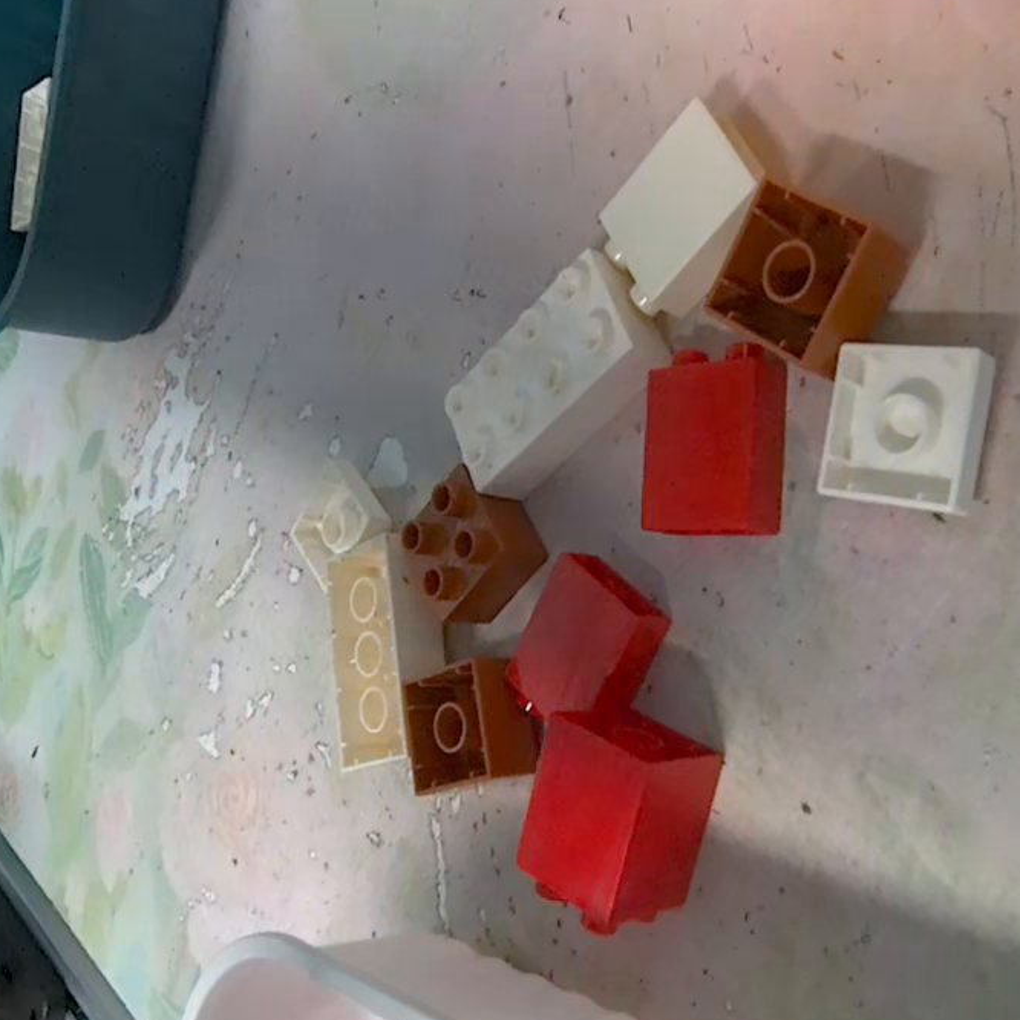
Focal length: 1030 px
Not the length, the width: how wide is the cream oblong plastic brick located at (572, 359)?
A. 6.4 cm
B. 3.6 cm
B. 3.6 cm
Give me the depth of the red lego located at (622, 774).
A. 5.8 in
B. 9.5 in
B. 9.5 in
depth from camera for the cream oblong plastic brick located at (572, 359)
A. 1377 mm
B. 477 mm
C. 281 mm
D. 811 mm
C. 281 mm
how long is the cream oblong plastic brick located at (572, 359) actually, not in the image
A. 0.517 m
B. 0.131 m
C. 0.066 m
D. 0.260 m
C. 0.066 m
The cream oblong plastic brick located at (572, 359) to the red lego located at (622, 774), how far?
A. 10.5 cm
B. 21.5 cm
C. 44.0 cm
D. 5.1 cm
A. 10.5 cm
